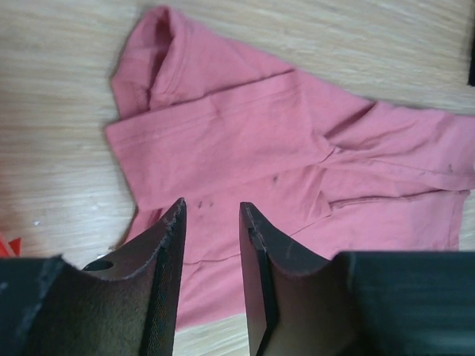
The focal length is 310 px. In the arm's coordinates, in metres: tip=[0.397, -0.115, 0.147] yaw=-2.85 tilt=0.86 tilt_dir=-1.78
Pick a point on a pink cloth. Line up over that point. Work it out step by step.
Pink cloth: pixel (225, 125)
Going straight down, the gripper lands at: (140, 169)
Gap right in the picture ≈ 0.079 m
Gap up in the picture ≈ 0.035 m
Picture right, in the arm's axes = (cos(yaw), sin(yaw)) = (cos(-2.85), sin(-2.85)) = (-0.958, -0.287)
Picture up, in the arm's axes = (-sin(yaw), cos(yaw)) = (0.287, -0.958)
Move = gap right × picture right + gap up × picture up = 0.079 × (-0.958, -0.287) + 0.035 × (0.287, -0.958) = (-0.066, -0.056) m
Target = tip + move = (0.397, -0.115) + (-0.066, -0.056) = (0.331, -0.171) m
Distance to move = √((-0.066)² + (-0.056)²) = 0.087 m
Lined up to begin with (within 0.02 m)? 0.087 ≥ 0.02, so no
